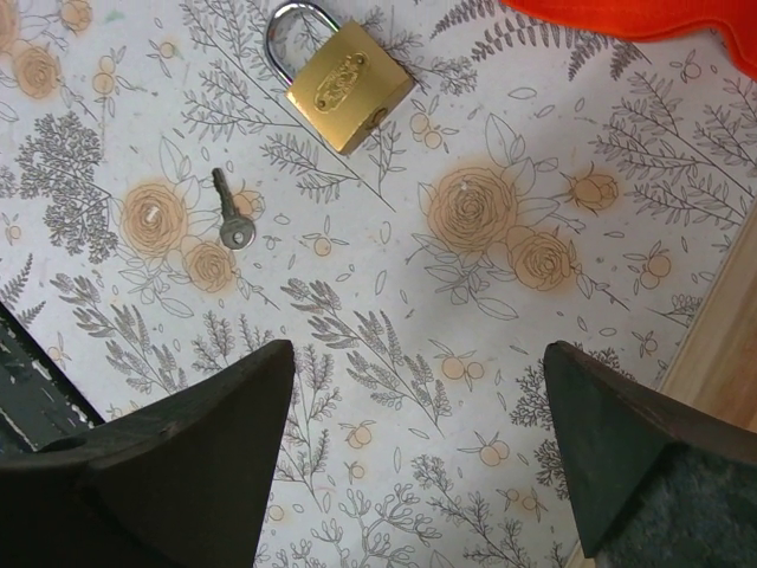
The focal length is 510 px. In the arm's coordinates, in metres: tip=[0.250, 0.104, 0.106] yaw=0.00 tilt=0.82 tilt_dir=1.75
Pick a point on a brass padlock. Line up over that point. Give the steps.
Brass padlock: at (348, 83)
Where the gripper would land: (459, 311)
Gap right in the picture: about -0.048 m
Gap up in the picture: about 0.106 m
Picture right, in the arm's axes = (cos(yaw), sin(yaw)) = (cos(0.00), sin(0.00)) = (1.000, 0.000)
Picture up, in the arm's axes = (-sin(yaw), cos(yaw)) = (0.000, 1.000)
Move = gap right * picture right + gap up * picture up = -0.048 * (1.000, 0.000) + 0.106 * (0.000, 1.000) = (-0.048, 0.106) m
Target = tip + move = (0.250, 0.104) + (-0.048, 0.106) = (0.202, 0.210) m
Length of the move = sqrt((-0.048)^2 + 0.106^2) = 0.116 m
Lined up already (within 0.02 m)? 0.116 >= 0.02, so no
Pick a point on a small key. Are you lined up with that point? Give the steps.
Small key: at (232, 220)
Where the gripper would land: (459, 311)
Gap right in the picture: about -0.118 m
Gap up in the picture: about 0.046 m
Picture right, in the arm's axes = (cos(yaw), sin(yaw)) = (cos(0.00), sin(0.00)) = (1.000, 0.000)
Picture up, in the arm's axes = (-sin(yaw), cos(yaw)) = (0.000, 1.000)
Move = gap right * picture right + gap up * picture up = -0.118 * (1.000, 0.000) + 0.046 * (0.000, 1.000) = (-0.118, 0.046) m
Target = tip + move = (0.250, 0.104) + (-0.118, 0.046) = (0.132, 0.150) m
Length of the move = sqrt((-0.118)^2 + 0.046^2) = 0.127 m
Lined up (within 0.02 m)? 0.127 >= 0.02, so no
